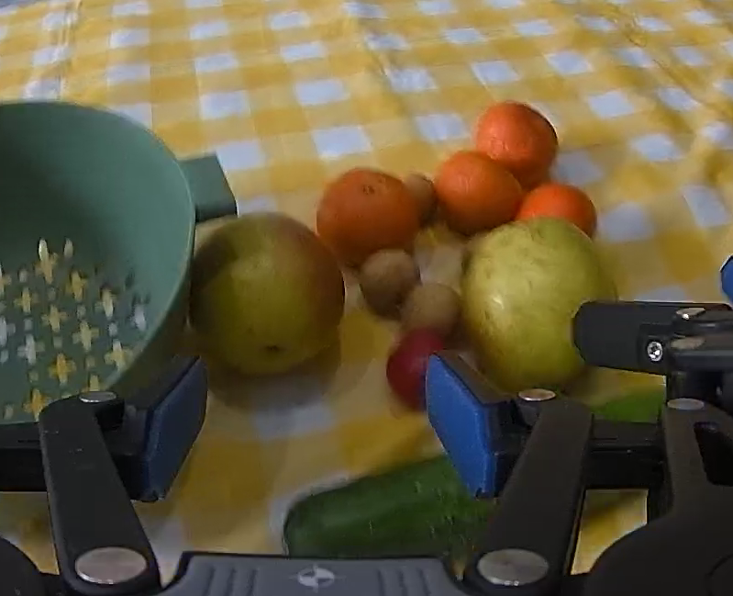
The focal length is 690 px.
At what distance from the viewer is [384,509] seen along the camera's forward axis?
0.206 meters

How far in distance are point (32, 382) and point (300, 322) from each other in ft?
0.373

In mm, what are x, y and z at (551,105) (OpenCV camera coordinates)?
(120, -120, 416)

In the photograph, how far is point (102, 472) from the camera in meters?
0.081

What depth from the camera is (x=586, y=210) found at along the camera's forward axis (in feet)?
0.964

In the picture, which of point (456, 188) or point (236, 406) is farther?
point (456, 188)

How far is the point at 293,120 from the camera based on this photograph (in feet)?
1.277

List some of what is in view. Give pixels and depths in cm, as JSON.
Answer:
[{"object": "yellow-red pear", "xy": [266, 302], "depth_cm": 23.0}, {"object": "big green pear", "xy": [537, 302], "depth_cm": 23.6}, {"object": "cucumber", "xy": [385, 504], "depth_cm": 20.7}]

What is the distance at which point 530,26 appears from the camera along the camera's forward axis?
1.610 ft

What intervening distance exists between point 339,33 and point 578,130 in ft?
0.608

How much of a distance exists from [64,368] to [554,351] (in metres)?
0.185

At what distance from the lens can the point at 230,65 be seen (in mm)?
429

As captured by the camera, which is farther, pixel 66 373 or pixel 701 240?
pixel 701 240

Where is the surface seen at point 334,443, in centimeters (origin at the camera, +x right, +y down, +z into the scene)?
(-1.1, 5.5, 25.4)

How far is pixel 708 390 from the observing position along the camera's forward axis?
138mm

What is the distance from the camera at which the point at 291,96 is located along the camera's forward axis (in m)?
0.405

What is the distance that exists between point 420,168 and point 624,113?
15.6cm

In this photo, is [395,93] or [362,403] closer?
[362,403]
